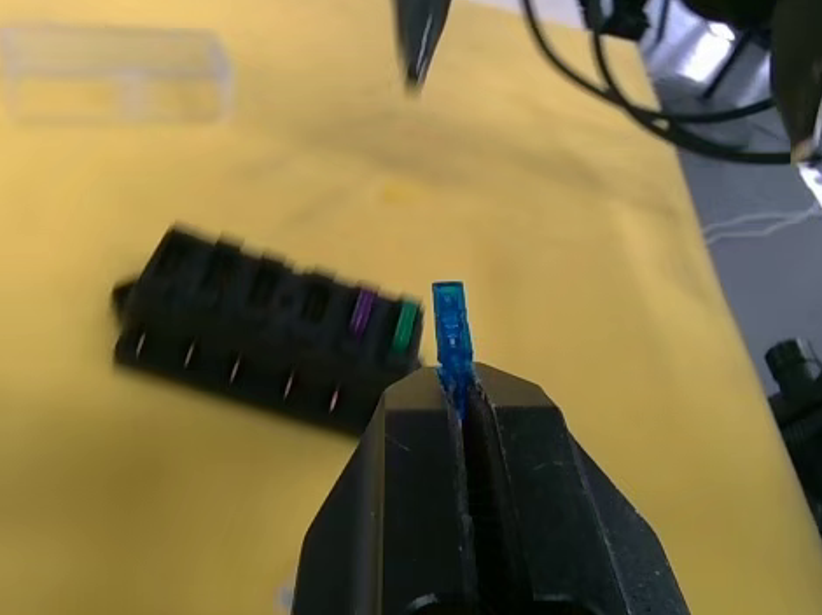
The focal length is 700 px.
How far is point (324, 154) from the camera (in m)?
0.33
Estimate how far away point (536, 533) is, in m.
0.06
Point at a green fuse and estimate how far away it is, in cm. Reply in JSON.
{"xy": [406, 322], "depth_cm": 23.5}
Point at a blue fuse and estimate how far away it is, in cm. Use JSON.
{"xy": [448, 299], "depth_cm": 10.7}
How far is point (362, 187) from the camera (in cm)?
32.5
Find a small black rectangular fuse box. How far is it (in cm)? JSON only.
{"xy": [222, 318], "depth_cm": 21.7}
